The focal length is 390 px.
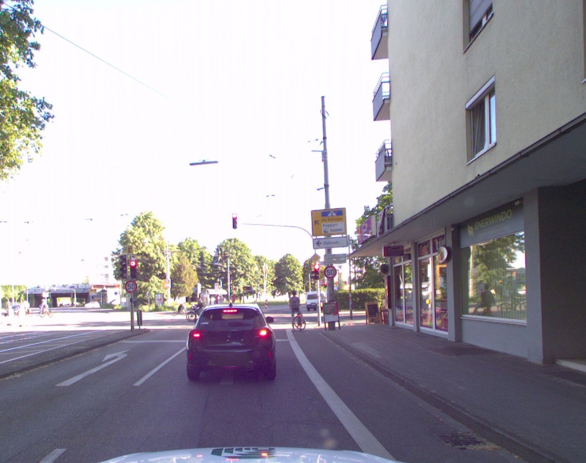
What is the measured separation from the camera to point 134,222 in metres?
59.5

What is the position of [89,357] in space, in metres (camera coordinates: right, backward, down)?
(-5.45, -9.41, 3.28)

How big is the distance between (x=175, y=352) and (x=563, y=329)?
29.3 ft

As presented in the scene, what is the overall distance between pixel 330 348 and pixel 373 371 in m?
3.62

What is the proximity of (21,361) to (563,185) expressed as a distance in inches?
463

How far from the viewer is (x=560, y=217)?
789 centimetres

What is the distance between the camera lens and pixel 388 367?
7.65 m

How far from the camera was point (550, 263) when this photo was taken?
7770mm

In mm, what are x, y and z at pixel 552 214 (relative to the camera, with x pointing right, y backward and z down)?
(4570, -7901, -205)

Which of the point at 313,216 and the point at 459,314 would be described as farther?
the point at 313,216

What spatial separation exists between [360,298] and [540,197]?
30139mm

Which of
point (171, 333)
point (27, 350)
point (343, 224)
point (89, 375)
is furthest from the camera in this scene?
point (343, 224)

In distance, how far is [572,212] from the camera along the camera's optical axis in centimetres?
793

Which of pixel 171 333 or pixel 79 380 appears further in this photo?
pixel 171 333

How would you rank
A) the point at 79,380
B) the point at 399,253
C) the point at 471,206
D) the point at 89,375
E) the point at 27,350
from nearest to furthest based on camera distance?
the point at 79,380 → the point at 89,375 → the point at 471,206 → the point at 27,350 → the point at 399,253

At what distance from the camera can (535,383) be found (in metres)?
5.98

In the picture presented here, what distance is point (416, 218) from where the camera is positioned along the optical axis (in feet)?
34.3

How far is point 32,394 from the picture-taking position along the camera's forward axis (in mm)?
5507

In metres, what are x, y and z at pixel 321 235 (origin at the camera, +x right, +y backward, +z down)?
(1.16, -18.15, 0.28)

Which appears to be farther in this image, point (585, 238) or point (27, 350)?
point (27, 350)

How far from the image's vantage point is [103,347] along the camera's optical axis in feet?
37.6

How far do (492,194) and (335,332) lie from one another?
8.62m

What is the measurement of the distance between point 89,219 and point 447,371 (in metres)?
16.4
